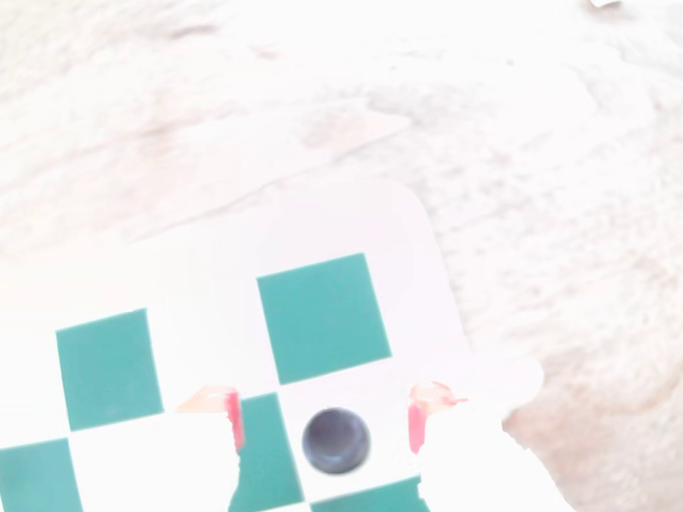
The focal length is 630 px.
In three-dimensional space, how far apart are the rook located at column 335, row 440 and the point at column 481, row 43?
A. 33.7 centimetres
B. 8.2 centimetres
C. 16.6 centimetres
C.
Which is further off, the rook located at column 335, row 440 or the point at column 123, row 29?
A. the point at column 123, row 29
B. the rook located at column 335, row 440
A.
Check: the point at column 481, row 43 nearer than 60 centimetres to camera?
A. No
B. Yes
B.
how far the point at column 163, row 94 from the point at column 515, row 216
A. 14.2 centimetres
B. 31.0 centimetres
A.
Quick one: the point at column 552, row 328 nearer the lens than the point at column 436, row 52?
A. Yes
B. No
A.
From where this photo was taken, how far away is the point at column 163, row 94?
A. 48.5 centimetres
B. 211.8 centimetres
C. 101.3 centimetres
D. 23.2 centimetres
D.
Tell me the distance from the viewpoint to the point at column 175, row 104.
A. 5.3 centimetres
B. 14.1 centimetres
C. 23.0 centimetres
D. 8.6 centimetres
C.
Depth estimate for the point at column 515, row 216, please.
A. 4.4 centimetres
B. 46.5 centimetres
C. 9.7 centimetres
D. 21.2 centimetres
D.
